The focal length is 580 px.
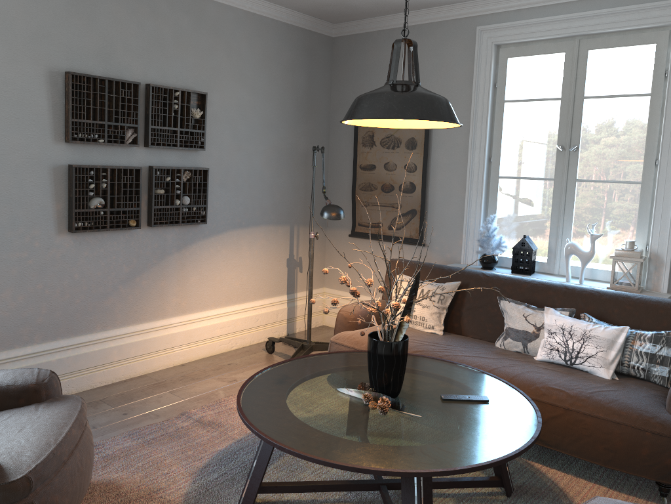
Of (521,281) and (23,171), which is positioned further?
(521,281)

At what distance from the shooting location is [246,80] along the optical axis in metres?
4.53

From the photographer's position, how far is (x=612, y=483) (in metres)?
2.82

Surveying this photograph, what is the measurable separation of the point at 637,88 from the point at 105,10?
3410mm

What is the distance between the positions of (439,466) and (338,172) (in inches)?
144

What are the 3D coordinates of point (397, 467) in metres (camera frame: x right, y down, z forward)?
(0.21, 0.74, 1.95)

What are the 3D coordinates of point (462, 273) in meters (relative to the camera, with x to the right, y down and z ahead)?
(0.87, 0.17, 3.95)

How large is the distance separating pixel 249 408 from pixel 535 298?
2035mm

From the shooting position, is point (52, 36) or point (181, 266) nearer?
point (52, 36)

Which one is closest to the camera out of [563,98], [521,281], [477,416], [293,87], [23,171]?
[477,416]

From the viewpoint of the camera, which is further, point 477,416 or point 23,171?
point 23,171

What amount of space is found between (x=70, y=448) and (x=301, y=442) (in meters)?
0.88

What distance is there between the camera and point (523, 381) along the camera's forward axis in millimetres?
3018

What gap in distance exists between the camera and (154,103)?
3.89 metres

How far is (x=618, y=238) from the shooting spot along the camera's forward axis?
389 centimetres

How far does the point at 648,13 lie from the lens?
3617mm

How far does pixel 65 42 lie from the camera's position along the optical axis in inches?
136

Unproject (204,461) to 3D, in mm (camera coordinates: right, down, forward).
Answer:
(-644, 1047, 2862)

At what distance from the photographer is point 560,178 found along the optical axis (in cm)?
409

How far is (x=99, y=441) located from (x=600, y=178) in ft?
11.4

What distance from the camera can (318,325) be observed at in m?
5.49

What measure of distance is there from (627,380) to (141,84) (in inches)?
135

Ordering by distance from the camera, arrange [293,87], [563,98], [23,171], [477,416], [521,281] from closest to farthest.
[477,416], [23,171], [521,281], [563,98], [293,87]
